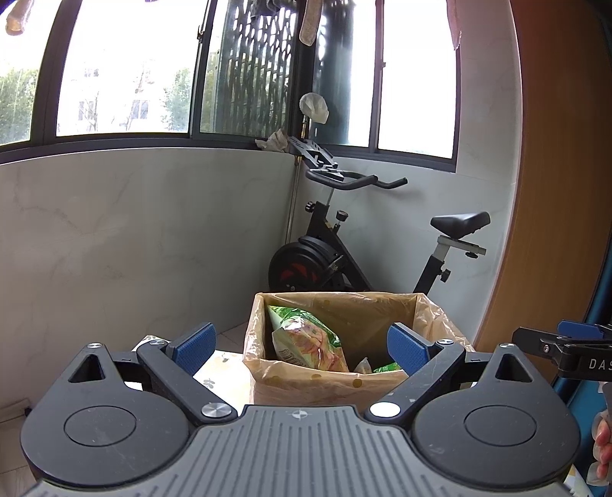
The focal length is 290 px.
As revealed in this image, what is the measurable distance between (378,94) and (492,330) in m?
1.476

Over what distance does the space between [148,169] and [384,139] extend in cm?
132.2

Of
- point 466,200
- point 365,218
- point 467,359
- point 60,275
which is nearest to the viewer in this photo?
point 467,359

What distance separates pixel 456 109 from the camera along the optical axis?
49.23 inches

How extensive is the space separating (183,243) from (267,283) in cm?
68.7

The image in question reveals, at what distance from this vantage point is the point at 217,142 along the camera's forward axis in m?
1.387

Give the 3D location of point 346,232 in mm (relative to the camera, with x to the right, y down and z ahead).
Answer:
(251, -137, 1684)

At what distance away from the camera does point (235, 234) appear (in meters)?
1.502

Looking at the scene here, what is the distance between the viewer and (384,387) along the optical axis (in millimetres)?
290

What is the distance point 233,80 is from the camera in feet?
4.916

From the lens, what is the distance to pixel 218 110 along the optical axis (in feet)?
4.744

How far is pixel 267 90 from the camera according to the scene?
1.726 m

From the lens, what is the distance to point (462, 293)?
1311mm

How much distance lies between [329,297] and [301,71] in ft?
6.259

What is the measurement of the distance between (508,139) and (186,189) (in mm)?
1523

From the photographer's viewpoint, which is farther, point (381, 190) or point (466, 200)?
point (381, 190)

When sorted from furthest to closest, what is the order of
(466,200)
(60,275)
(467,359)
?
(466,200)
(60,275)
(467,359)

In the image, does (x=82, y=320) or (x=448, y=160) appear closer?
(x=82, y=320)

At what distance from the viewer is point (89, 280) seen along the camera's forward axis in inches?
34.88

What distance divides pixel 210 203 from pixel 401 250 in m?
1.016

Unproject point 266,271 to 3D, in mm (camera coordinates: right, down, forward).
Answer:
(-234, 97, 1773)

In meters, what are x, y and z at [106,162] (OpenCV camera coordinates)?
(-0.750, -0.354, 0.849)

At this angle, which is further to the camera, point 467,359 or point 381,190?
point 381,190
